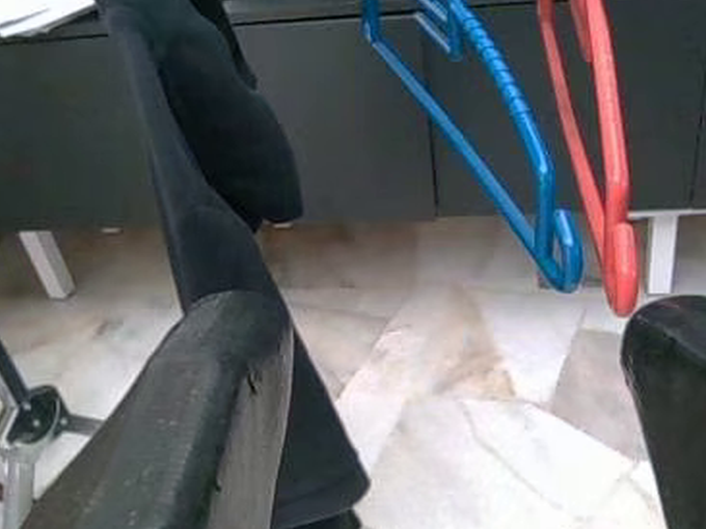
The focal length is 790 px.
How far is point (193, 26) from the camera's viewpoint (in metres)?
0.473

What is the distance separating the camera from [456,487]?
103.6 cm

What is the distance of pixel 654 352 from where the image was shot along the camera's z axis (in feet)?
0.289

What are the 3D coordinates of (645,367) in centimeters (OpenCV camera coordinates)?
(3.5, 1.2, 9.1)

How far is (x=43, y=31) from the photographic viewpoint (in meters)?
1.123

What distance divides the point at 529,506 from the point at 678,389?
976 mm

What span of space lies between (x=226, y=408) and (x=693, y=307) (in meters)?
0.052

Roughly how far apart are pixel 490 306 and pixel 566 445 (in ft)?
1.084

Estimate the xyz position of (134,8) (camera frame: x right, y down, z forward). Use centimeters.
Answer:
(-12.2, -14.4, 45.4)

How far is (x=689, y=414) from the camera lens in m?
0.080

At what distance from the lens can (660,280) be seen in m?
1.270

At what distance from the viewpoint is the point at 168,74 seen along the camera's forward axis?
46.3 centimetres

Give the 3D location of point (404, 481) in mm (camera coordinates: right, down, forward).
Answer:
(71, 295, 1059)

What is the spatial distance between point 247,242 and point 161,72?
108 mm

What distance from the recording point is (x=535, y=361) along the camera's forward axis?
1208 mm

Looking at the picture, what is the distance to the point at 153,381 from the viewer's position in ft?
0.246
